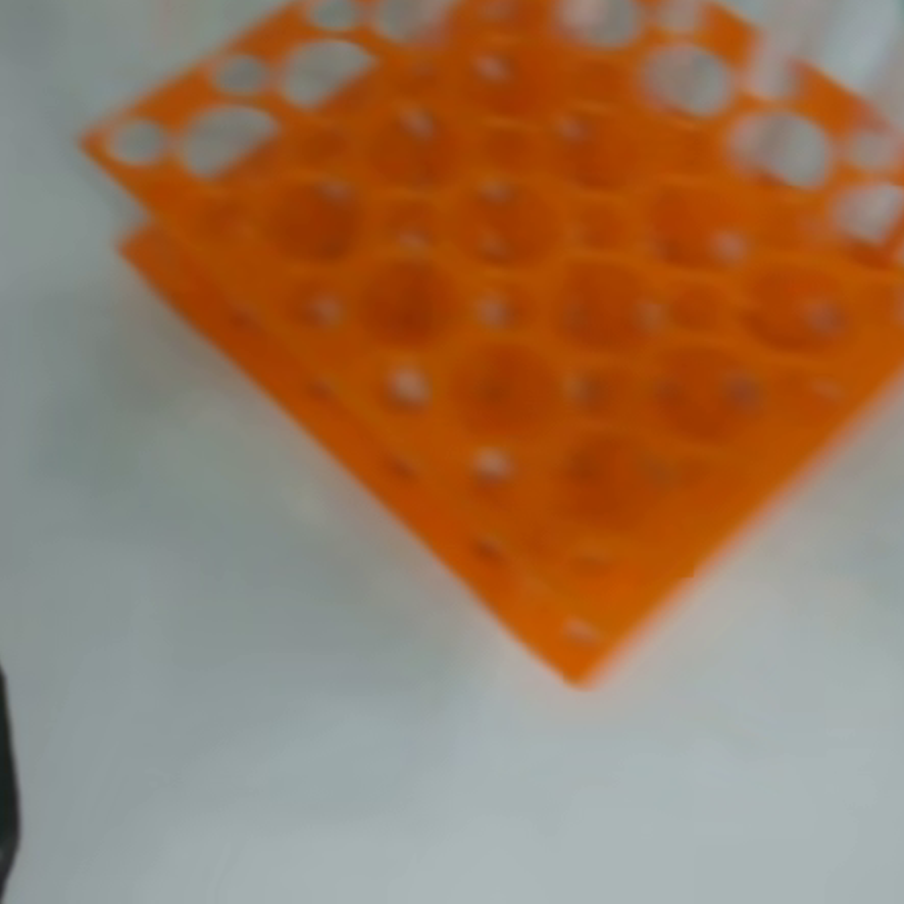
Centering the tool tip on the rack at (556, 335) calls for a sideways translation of 3.6 cm to the right.
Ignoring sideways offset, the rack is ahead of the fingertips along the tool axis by 21.6 cm.
